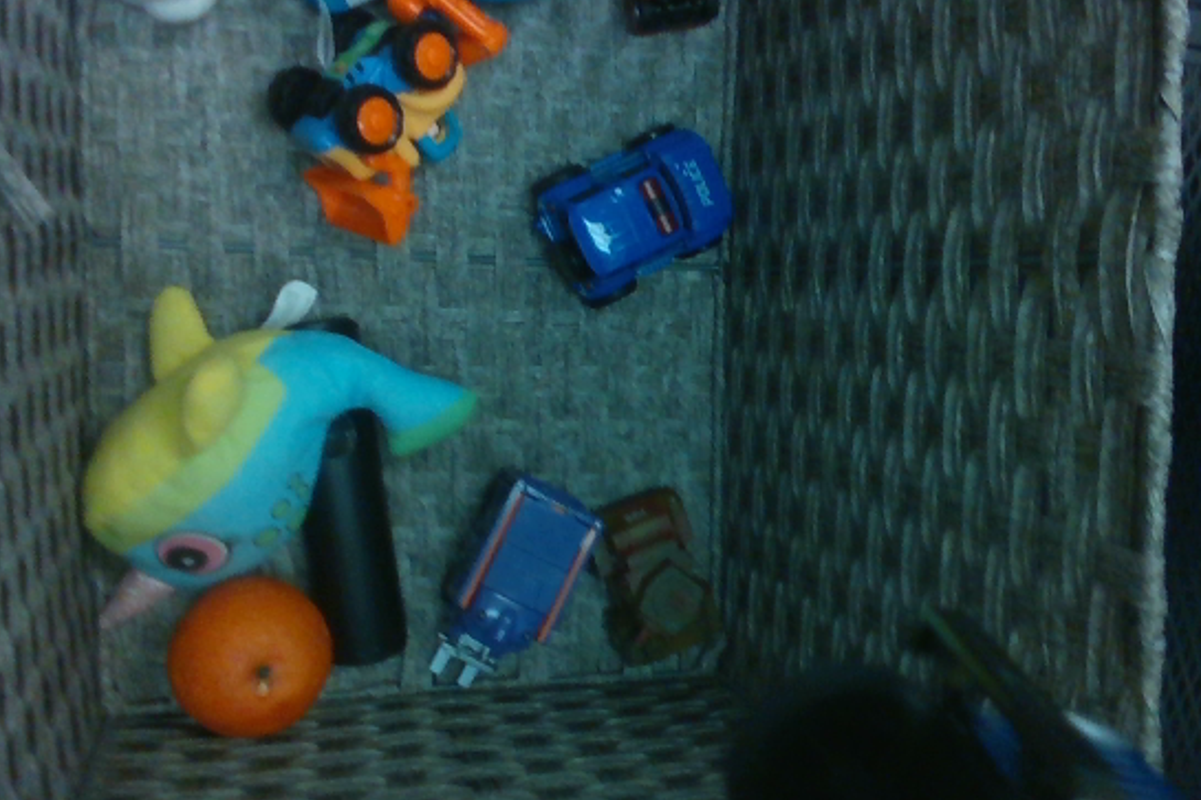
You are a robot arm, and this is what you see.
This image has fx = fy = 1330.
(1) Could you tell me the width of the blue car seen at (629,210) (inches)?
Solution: The real-world width of the blue car seen at (629,210) is close to 2.2 in.
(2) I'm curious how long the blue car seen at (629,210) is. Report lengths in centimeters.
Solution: Lengthwise, the blue car seen at (629,210) comes in at around 8.5 cm.
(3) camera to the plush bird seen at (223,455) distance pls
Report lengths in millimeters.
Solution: From the lens, the plush bird seen at (223,455) is about 538 mm away.
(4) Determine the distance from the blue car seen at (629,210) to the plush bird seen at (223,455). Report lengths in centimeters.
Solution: The distance from the blue car seen at (629,210) to the plush bird seen at (223,455) is 20.5 cm.
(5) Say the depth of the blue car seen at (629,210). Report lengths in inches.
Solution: The distance from the camera to the blue car seen at (629,210) is 23.6 in.
